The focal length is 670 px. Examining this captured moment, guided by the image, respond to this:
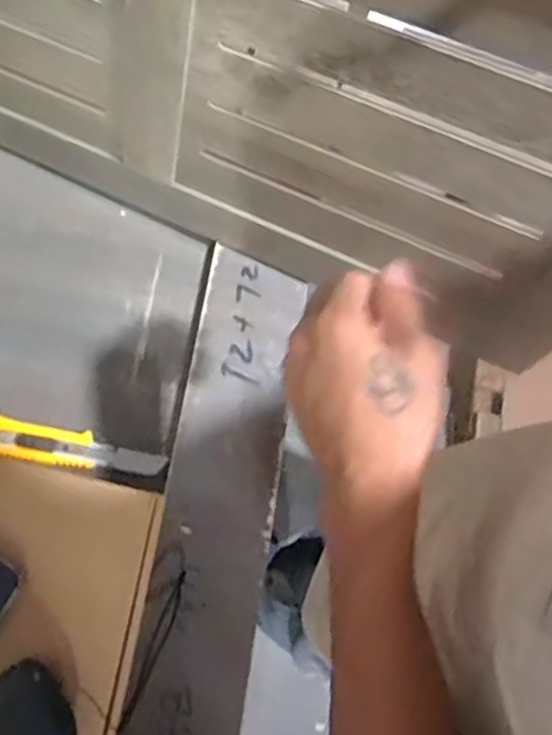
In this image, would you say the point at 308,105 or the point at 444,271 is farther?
the point at 444,271

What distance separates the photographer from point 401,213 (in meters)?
0.528

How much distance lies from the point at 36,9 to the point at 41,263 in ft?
0.781

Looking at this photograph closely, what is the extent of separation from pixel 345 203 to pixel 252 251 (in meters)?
0.125

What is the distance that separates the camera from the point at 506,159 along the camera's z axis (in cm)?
45.2

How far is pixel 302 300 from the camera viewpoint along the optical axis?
25.47 inches

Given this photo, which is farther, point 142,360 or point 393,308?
point 142,360

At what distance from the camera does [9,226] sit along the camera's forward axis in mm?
617

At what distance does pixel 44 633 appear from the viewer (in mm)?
485

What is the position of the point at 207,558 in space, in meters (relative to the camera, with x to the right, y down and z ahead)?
(-0.061, 0.154, 0.583)

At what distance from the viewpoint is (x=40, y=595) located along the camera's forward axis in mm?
492

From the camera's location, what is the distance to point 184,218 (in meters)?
0.627

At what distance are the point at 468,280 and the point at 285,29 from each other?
25.8 centimetres

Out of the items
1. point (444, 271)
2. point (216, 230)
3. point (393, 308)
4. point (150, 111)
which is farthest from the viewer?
point (216, 230)

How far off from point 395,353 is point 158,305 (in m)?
0.341

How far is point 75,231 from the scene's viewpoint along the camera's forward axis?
63.0cm

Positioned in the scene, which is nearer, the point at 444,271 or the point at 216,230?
the point at 444,271

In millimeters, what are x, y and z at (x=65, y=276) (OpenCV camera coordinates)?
(-206, -90, 620)

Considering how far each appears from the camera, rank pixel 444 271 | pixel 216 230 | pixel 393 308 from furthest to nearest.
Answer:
pixel 216 230
pixel 444 271
pixel 393 308

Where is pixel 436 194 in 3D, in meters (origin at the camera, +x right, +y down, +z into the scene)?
(0.116, -0.130, 0.496)

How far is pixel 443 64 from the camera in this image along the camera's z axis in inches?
15.85

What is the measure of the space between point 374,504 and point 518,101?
0.843 feet

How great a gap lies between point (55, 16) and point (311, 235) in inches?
11.05
